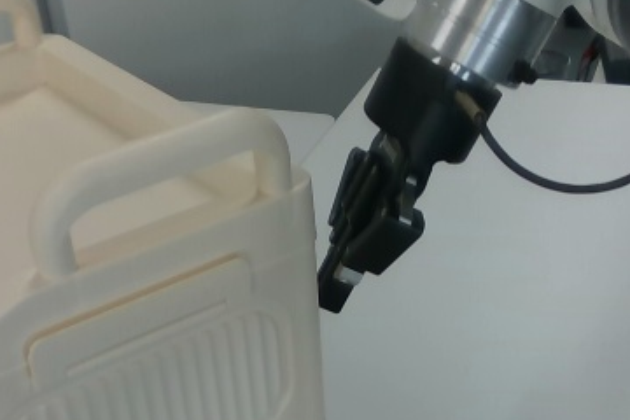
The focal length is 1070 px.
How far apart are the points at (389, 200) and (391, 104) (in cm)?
5.9
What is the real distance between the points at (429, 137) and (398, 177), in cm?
3.1
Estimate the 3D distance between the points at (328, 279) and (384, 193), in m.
0.076
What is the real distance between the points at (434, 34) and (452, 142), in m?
0.066
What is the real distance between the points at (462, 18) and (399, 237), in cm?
13.3
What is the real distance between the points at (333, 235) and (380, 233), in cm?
7.5
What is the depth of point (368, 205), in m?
0.688
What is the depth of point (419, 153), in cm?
65.6
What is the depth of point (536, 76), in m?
0.641
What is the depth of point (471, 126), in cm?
65.6
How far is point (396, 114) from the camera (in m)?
0.652
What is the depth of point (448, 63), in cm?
63.9
